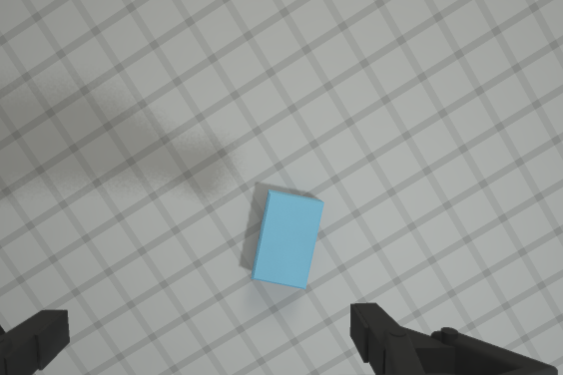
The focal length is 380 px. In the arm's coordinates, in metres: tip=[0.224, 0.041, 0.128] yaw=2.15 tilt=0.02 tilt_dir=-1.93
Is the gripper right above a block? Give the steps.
Block: pixel (286, 239)
Where the gripper would land: (234, 241)
Offset right in the image ≈ 0.036 m
Offset up in the image ≈ 0.005 m
Image right, in the arm's axes = (cos(yaw), sin(yaw)) = (cos(2.15), sin(2.15)) = (-0.547, 0.837)
Image up, in the arm's axes = (-sin(yaw), cos(yaw)) = (-0.837, -0.547)
Move = offset right × image right + offset up × image up = 0.036 × (-0.547, 0.837) + 0.005 × (-0.837, -0.547) = (-0.024, 0.027) m
Goal = tip + move = (0.224, 0.041) + (-0.024, 0.027) = (0.200, 0.068) m
Length of the move = √((-0.024)² + 0.027²) = 0.036 m
Lined up (within 0.02 m)? 0.036 ≥ 0.02, so no
